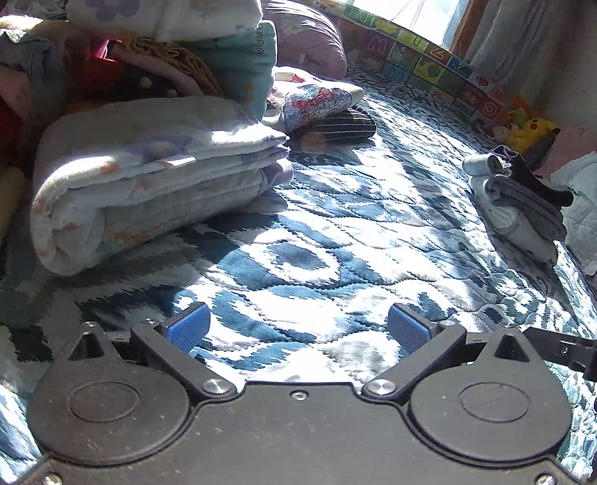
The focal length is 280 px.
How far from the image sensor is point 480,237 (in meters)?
0.374

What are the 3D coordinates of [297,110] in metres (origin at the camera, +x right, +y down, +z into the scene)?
(-0.003, -0.181, 0.359)

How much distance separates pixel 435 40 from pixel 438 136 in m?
0.974

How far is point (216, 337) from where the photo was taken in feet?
0.507

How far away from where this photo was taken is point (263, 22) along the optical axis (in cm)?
24.1

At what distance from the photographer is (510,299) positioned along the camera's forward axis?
286mm

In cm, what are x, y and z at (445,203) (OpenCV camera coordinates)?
(23.5, -5.9, 40.3)

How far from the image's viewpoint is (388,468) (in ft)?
0.119

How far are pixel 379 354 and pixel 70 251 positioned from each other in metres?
0.218

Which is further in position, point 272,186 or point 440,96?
point 440,96

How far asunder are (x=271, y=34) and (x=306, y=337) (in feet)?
1.042

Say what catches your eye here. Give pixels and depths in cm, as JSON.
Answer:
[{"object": "blue-and-white quilted bedspread", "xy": [317, 243], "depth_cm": 24.1}, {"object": "folded pale floral blanket", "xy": [149, 179], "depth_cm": 15.6}]

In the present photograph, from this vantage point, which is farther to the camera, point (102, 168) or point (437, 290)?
point (437, 290)

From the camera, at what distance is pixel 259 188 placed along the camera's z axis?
24.8 centimetres

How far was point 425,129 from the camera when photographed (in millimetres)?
856

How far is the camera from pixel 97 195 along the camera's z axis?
0.429 ft

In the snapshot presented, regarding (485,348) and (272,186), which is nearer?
(485,348)

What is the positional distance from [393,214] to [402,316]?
221 mm
